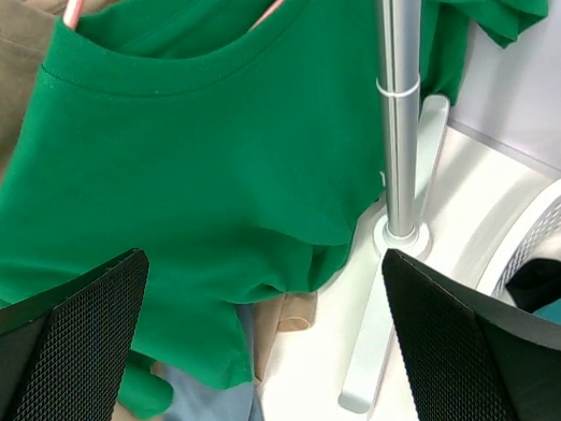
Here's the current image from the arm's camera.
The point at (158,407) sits 0.296 metres from the camera.
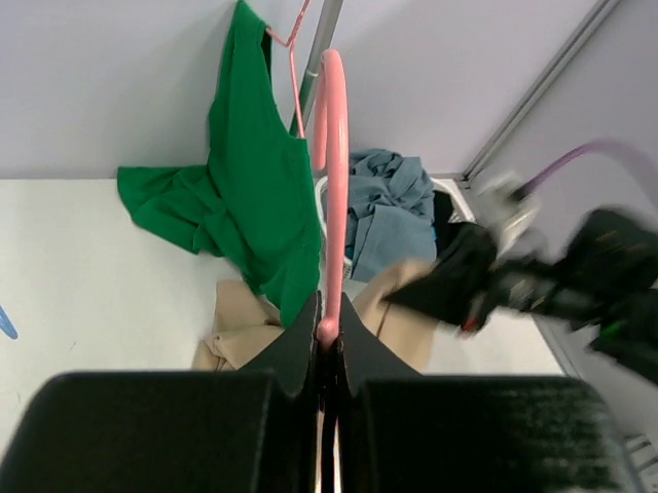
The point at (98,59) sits 0.596 metres from the camera.
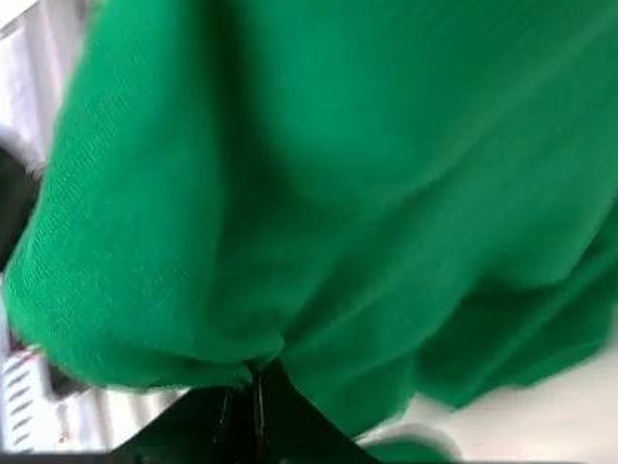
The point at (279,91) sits 0.089 metres from the camera.
